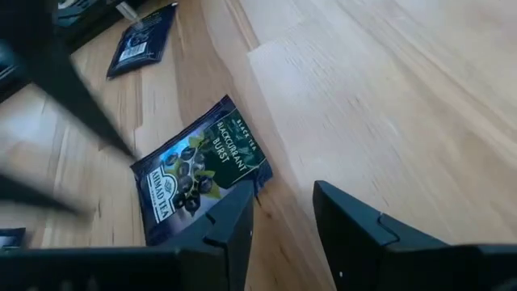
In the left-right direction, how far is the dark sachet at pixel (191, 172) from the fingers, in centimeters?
Approximately 5.0 cm left.

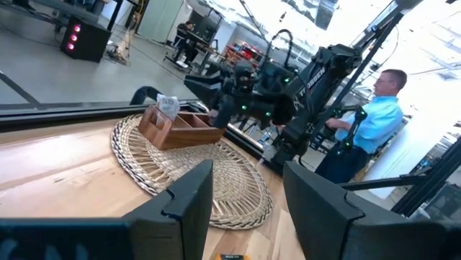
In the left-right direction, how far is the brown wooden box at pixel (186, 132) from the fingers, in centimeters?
Approximately 11.3 cm left.

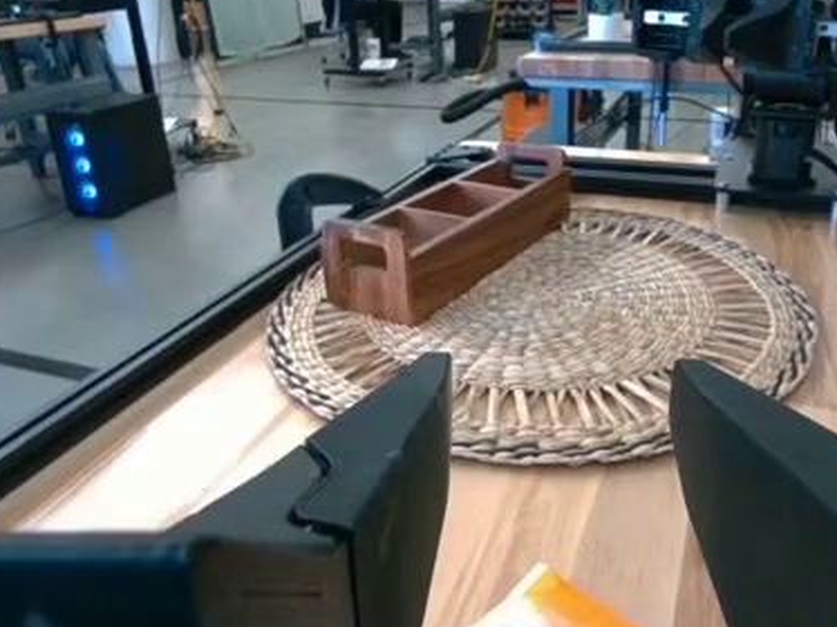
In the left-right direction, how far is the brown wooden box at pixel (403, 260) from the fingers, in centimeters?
Approximately 8.0 cm left.

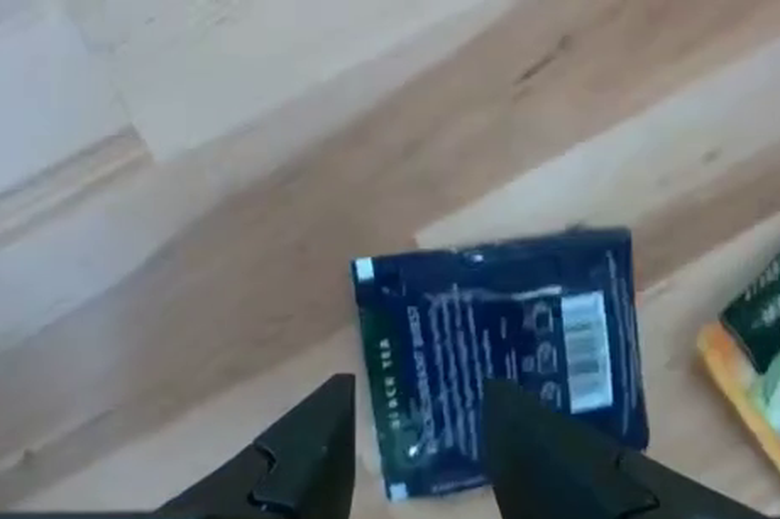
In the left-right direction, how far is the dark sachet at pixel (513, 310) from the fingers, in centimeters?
Approximately 2.3 cm right.

